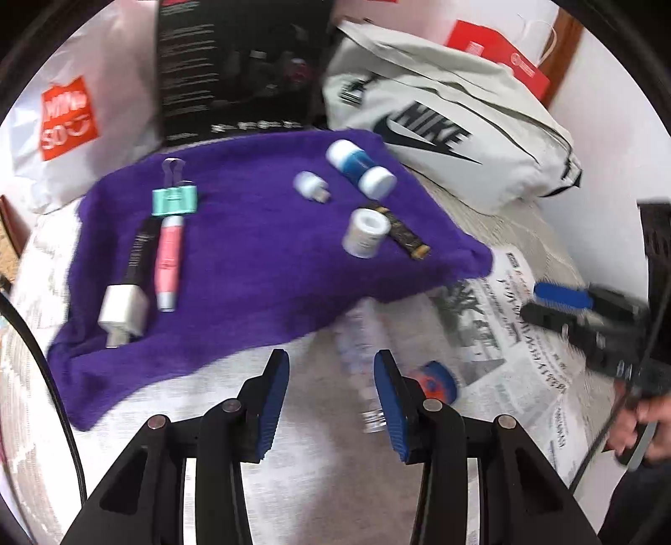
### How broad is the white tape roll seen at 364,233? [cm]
Something like 3.0 centimeters.

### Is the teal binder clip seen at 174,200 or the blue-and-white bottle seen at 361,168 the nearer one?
Going with the teal binder clip.

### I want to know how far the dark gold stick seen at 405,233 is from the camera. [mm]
229 millimeters.

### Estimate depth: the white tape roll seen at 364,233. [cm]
The depth is 19.4 centimeters.

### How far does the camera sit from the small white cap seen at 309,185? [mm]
Its depth is about 226 millimeters.

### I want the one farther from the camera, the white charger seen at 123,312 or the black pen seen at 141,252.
The black pen lies farther out.

